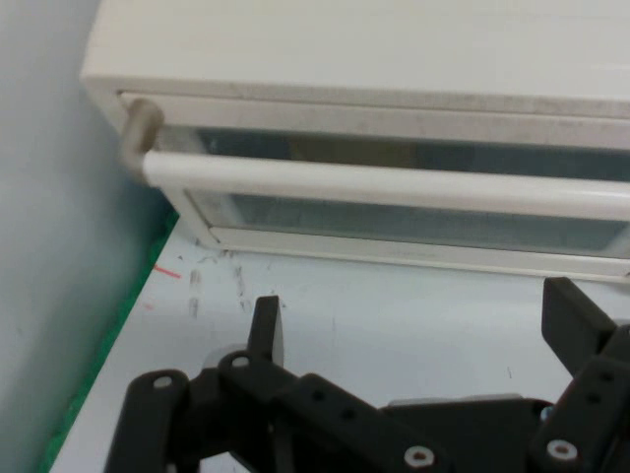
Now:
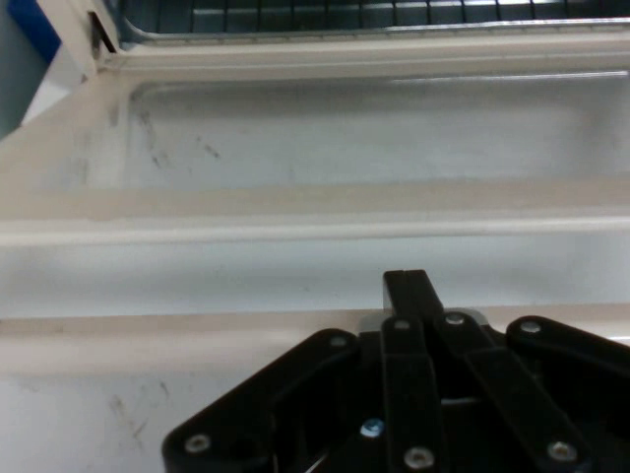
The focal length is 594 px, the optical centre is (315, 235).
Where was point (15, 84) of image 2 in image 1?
[143, 190]
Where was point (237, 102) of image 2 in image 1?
[302, 260]
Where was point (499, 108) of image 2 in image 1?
[488, 290]
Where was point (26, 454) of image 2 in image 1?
out of view
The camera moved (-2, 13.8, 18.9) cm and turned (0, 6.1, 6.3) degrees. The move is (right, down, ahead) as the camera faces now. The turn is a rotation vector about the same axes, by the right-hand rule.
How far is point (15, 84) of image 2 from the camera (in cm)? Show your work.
Same point in image 1: (143, 190)
Lens distortion: small
With the camera's turn undone = (143, 190) rotated by (0, -6.1, -6.3) degrees = (68, 212)
Disparity in y = 212 − 84 = 128 px
Pixels from centre = 212 − 235 = -23 px
Depth = (focal length × move down − pixels from centre × move ahead) / disparity = (594 × 13.8 − (-23) × 18.9) / 128 = (8197.2 − (-434.7)) / 128 = 8631.9 / 128 = 67.4 cm
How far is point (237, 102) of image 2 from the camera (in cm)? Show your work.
Same point in image 1: (302, 260)
Lens distortion: small
With the camera's turn undone = (302, 260) rotated by (0, -6.1, -6.3) degrees = (241, 265)
Disparity in y = 265 − 102 = 163 px
Pixels from centre = 265 − 235 = 30 px
Depth = (focal length × move down − pixels from centre × move ahead) / disparity = (594 × 13.8 − 30 × 18.9) / 163 = (8197.2 − 567) / 163 = 7630.2 / 163 = 46.8 cm
